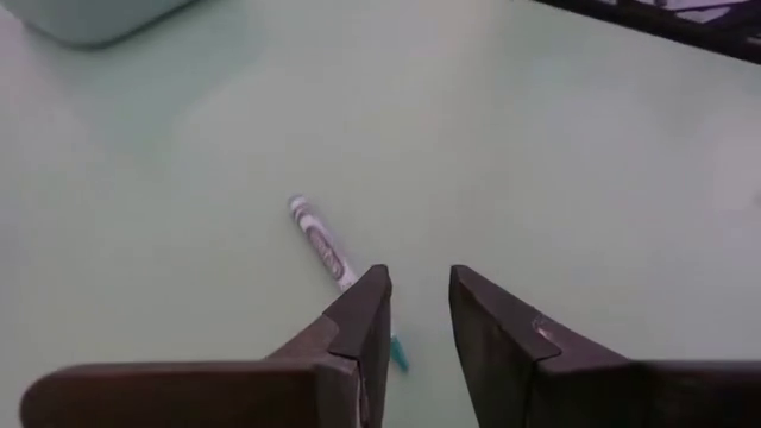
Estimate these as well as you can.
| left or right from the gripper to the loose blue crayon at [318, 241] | Left |
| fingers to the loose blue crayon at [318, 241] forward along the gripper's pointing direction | 0.070 metres |
